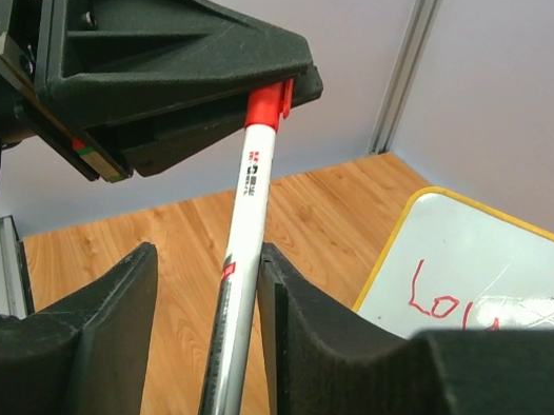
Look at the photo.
If something struck the board at pixel [476, 271] on its right as seen in the photo, would the board at pixel [476, 271] move toward the edge or the middle of the frame?
the middle

Panning which way, right or left, would be sensible if you want the board at pixel [476, 271] centred in the shot?
right

